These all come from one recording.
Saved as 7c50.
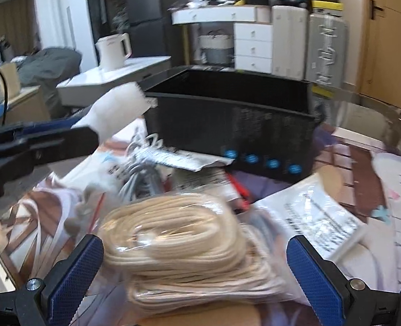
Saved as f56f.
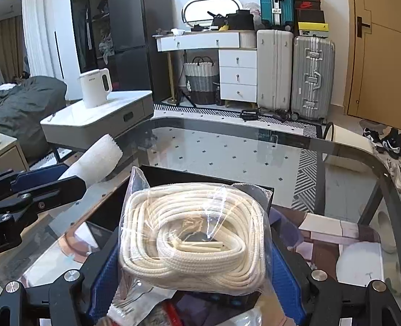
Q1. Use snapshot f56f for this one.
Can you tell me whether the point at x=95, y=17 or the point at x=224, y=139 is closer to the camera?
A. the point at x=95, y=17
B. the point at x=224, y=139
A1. B

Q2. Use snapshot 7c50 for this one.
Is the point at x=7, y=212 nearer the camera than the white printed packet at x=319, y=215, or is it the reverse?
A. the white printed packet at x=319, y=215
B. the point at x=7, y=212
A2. A

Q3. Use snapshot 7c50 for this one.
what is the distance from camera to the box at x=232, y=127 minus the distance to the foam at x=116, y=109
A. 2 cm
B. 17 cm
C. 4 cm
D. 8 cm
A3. D

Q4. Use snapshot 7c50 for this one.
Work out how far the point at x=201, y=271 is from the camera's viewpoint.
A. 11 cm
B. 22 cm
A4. A

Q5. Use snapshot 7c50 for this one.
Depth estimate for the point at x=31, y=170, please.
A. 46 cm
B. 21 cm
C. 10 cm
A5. C

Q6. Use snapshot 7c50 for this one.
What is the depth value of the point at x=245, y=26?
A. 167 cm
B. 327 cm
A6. A

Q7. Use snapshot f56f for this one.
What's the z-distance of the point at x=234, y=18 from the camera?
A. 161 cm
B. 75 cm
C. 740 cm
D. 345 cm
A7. A

